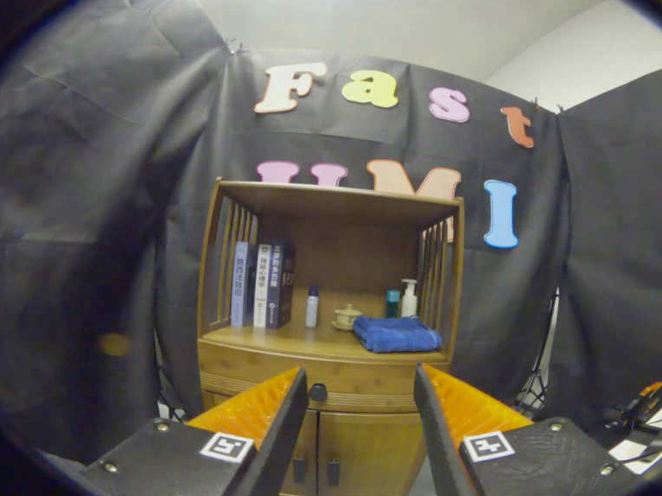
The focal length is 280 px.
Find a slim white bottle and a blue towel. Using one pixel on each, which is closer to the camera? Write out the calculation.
Slim white bottle: pixel (312, 297), depth ≈ 81.5 cm
Blue towel: pixel (389, 334), depth ≈ 60.4 cm
Compare the depths: 60.4 < 81.5
Closer to the camera: blue towel
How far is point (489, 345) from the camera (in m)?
1.033
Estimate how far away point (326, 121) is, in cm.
93.1
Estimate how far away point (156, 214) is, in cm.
75.7
